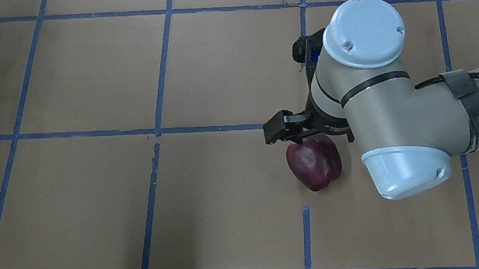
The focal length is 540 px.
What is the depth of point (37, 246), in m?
0.829
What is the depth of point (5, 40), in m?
0.991
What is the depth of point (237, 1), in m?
0.993
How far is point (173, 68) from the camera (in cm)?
94.6
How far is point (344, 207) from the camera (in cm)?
82.7
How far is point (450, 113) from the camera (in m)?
0.511
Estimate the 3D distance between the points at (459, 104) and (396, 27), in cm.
9.5
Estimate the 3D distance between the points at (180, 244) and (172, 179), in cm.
10.7
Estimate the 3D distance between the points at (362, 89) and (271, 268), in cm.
37.3
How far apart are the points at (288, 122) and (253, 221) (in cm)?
19.3
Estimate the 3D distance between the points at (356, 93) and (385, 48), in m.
0.052
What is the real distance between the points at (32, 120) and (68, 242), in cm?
22.9
